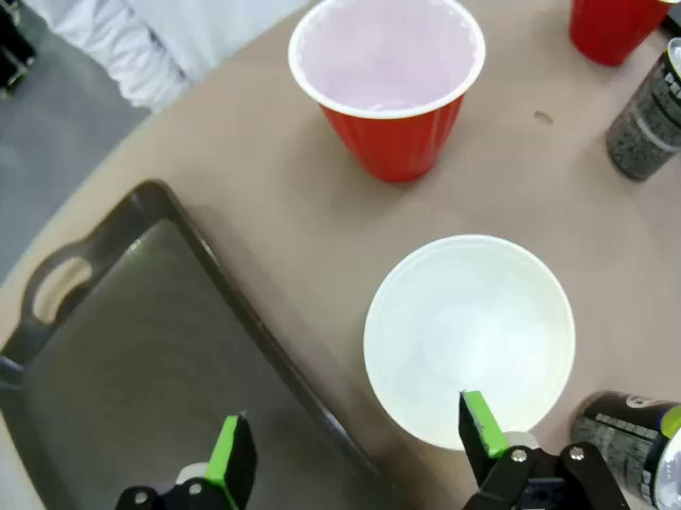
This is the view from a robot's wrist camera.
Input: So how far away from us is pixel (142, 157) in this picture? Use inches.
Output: 12.0 inches or so.
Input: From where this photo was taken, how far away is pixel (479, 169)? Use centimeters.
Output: Around 25.4 centimeters.
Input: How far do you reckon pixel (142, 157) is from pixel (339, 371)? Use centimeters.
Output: About 24.9 centimeters.
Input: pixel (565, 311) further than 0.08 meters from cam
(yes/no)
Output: Yes.
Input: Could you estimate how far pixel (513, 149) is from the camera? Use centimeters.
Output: 25.3 centimeters, roughly.
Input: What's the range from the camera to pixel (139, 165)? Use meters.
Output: Pixel (139, 165) sits about 0.304 meters away.
